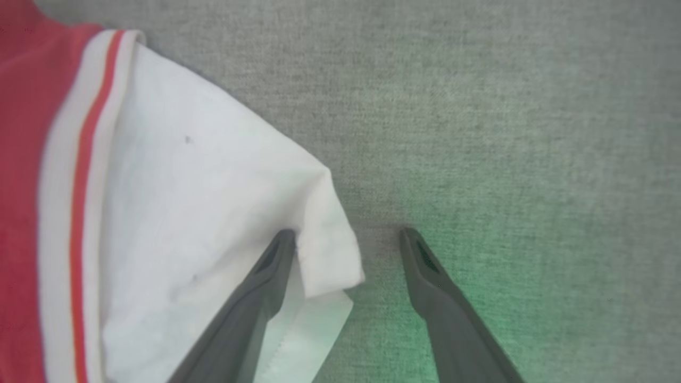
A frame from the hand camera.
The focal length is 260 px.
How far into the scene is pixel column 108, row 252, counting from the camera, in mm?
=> 104 mm
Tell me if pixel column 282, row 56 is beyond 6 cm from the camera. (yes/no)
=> yes
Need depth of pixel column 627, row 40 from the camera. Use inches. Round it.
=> 3 in
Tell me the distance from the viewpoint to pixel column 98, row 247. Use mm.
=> 103 mm
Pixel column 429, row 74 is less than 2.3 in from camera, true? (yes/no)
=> no
